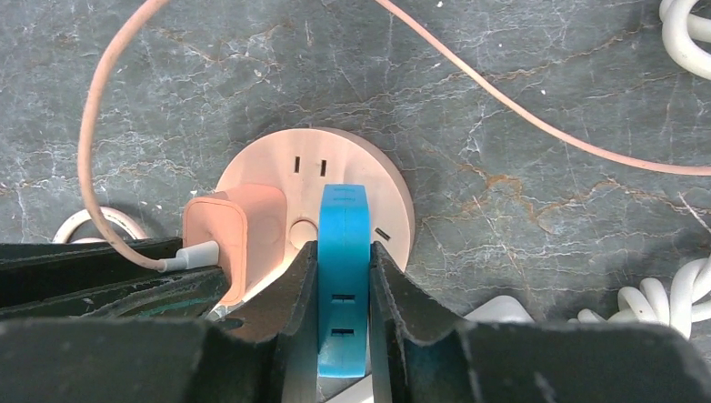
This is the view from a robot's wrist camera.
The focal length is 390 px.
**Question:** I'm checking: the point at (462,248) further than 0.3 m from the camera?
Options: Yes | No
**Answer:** No

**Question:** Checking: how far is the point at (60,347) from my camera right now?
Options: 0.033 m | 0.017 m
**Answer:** 0.033 m

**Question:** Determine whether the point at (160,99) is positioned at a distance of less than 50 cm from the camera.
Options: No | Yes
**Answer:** Yes

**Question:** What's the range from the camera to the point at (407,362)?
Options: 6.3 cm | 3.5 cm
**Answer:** 6.3 cm

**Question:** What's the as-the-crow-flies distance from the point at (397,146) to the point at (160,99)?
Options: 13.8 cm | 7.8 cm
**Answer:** 13.8 cm

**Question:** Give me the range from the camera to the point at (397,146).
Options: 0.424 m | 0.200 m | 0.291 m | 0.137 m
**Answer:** 0.200 m

